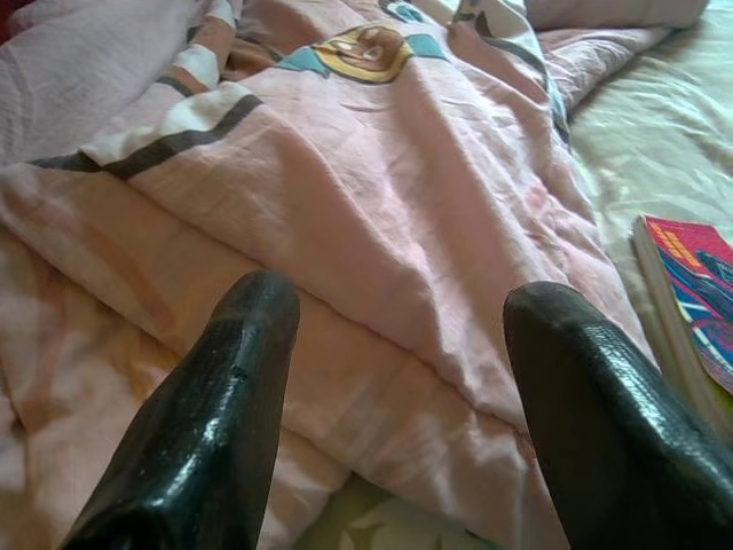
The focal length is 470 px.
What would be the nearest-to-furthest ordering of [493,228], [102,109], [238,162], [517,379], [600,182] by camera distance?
[517,379], [238,162], [493,228], [102,109], [600,182]

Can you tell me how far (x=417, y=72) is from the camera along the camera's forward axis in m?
0.29

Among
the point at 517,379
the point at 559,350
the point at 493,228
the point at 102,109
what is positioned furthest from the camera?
the point at 102,109

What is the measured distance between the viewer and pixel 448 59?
337 millimetres

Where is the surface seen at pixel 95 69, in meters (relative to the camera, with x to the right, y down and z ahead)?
(-0.172, -0.130, 0.290)

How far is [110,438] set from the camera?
18.9 centimetres

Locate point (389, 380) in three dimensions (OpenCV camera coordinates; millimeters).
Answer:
(11, 48, 205)

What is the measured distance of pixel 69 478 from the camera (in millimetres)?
181

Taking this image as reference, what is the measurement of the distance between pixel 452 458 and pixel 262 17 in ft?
1.39

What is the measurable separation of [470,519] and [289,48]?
387 millimetres

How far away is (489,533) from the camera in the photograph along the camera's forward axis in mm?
207

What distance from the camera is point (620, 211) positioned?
337 millimetres

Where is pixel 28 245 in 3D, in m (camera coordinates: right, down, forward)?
(-0.155, -0.013, 0.209)

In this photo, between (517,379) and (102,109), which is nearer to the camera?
(517,379)

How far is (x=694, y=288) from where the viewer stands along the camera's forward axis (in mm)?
277

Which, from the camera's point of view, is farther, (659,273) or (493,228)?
(659,273)

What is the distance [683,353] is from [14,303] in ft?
1.12

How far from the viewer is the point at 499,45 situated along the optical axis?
356 millimetres

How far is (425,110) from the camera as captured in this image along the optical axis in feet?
0.89

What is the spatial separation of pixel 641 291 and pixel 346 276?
8.01 inches

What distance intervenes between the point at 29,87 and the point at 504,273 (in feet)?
0.95

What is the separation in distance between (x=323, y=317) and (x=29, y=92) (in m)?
0.22

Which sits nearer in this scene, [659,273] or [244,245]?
[244,245]
